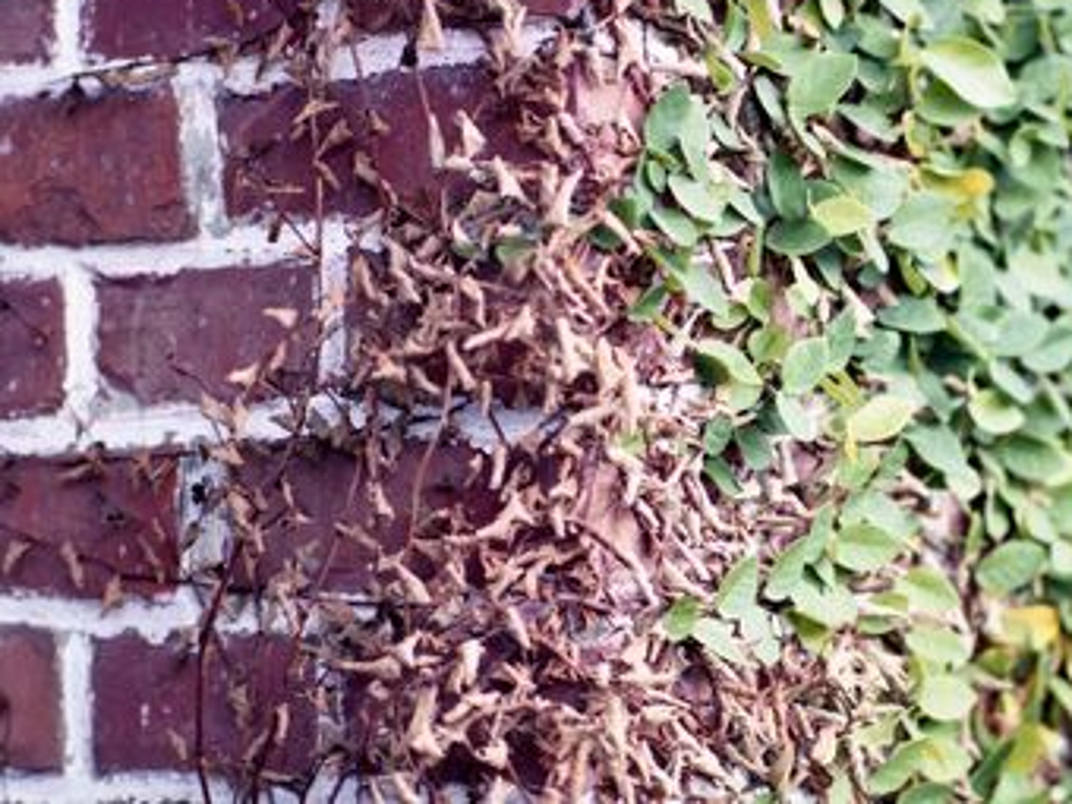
- depth of the red brick @ (x=357, y=127)
Say it as you would aloud.
- One hundred thirteen centimetres.
- Camera-to-surface at (x=241, y=96) range? Say it as you would aloud.
- One hundred fifteen centimetres.
- Give me the direct distance from the red brick @ (x=357, y=127) to the surface at (x=755, y=187). Say it as you would aloud.
- Seventeen centimetres.
- Give me the range from the camera to the surface at (x=830, y=433). Say it as you would aloud.
- One hundred twenty-four centimetres.
